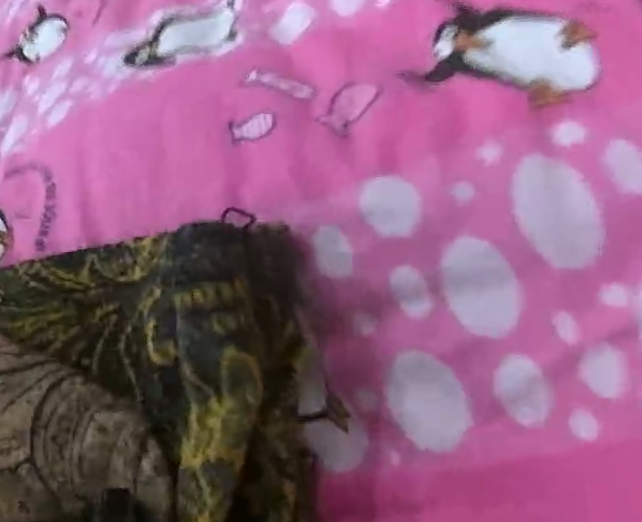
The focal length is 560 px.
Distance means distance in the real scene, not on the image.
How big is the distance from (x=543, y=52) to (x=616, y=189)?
0.040 m

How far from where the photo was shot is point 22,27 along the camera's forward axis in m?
0.273

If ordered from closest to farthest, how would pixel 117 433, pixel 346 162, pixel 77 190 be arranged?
pixel 117 433, pixel 346 162, pixel 77 190

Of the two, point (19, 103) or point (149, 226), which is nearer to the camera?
point (149, 226)

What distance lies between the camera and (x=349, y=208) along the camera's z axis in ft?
0.434

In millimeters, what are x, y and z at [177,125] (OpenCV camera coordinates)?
(-41, -42, 161)

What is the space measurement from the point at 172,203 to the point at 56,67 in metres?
0.140

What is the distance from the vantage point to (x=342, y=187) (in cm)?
13.4

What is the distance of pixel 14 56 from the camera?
0.260 metres

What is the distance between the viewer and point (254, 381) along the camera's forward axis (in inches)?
4.52

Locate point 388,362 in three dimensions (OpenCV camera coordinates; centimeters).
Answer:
(1.6, 2.3, 12.9)

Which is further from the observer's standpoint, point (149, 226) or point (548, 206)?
point (149, 226)

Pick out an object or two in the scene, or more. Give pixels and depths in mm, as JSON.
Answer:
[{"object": "garment", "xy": [10, 399], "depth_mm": 118}]

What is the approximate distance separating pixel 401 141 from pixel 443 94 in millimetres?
18

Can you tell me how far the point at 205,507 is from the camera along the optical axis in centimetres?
10.0

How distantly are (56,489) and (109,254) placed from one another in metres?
0.060

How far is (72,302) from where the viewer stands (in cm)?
12.9

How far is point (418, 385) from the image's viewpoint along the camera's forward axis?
125 mm
